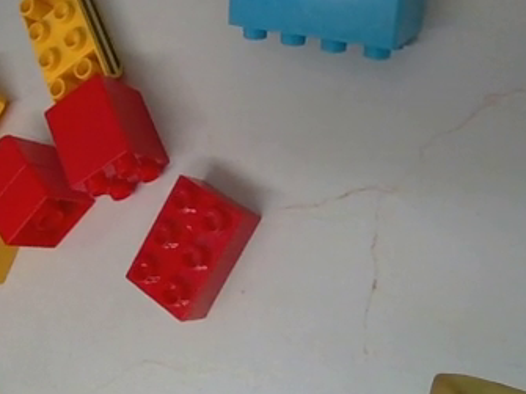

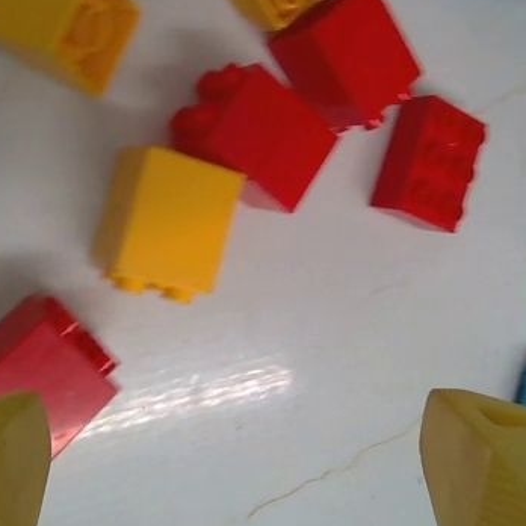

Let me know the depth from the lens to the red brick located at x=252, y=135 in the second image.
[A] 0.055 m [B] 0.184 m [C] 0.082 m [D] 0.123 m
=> B
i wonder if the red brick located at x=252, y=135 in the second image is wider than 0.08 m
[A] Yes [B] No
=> B
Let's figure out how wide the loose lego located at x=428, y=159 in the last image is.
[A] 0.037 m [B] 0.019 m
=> A
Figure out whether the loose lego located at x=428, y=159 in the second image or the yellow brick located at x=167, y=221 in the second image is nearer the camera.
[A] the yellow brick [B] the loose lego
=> A
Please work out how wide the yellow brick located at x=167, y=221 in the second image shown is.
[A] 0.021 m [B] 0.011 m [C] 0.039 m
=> C
